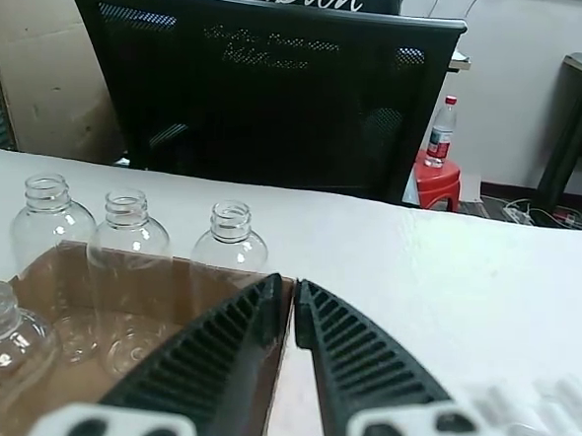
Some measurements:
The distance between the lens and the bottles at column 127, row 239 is 22 centimetres.
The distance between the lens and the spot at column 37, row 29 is 111 centimetres.
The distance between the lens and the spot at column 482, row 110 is 204 centimetres.
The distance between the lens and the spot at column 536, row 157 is 212 centimetres.
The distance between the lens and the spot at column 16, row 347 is 15 centimetres.
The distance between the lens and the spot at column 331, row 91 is 56 centimetres.
